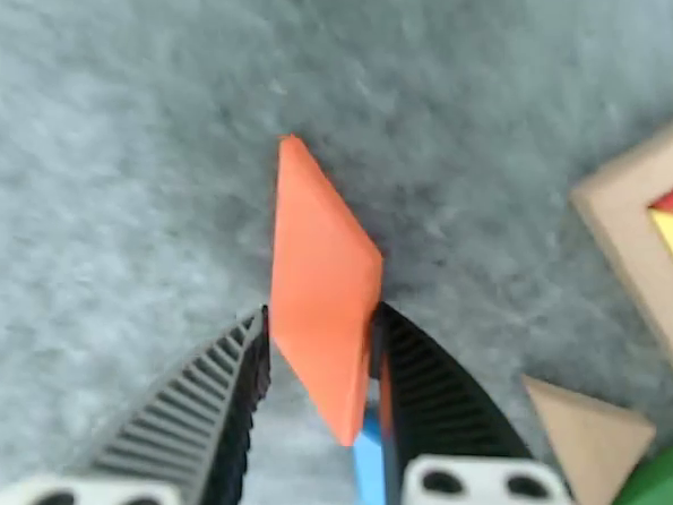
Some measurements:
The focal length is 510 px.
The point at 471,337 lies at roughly 0.132 m from the camera.
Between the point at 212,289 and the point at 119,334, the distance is 0.029 m.
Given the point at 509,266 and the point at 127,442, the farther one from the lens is the point at 509,266.
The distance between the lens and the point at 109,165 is 0.121 m.
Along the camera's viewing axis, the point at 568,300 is 0.128 m out.
